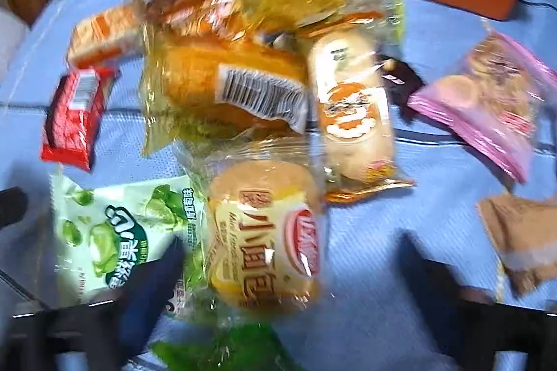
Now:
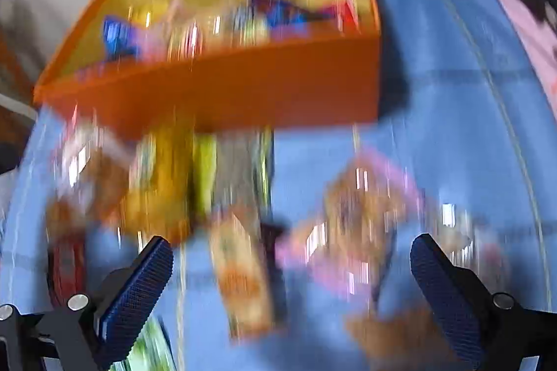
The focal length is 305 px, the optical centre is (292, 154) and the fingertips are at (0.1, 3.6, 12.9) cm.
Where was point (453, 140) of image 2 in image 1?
out of view
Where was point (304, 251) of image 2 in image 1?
[452, 96]
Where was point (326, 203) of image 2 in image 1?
[469, 63]
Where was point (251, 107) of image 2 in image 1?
out of view
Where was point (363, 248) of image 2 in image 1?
[519, 106]
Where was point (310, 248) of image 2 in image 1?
[461, 93]
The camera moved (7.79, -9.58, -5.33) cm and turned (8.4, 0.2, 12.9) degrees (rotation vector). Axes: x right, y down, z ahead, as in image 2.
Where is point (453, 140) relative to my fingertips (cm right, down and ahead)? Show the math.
In image 1: out of view, so can't triangulate
Depth ≈ 24.6 cm
Right of the camera ≈ 14.5 cm
Down from the camera ≈ -1.2 cm
From the fingertips = (right, down, depth) - fingertips = (14.5, -1.2, 24.6) - (0.1, 3.6, 12.9) = (14.4, -4.8, 11.7) cm
Between the fingers? no
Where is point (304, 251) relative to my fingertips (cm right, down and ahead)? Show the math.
In image 1: (452, 96)
Lens distortion: too large to triangulate
Depth ≈ 20.8 cm
Right of the camera ≈ 0.9 cm
Down from the camera ≈ 6.9 cm
From the fingertips = (right, down, depth) - fingertips = (0.9, 6.9, 20.8) - (0.1, 3.6, 12.9) = (0.8, 3.3, 7.9) cm
Between the fingers? no
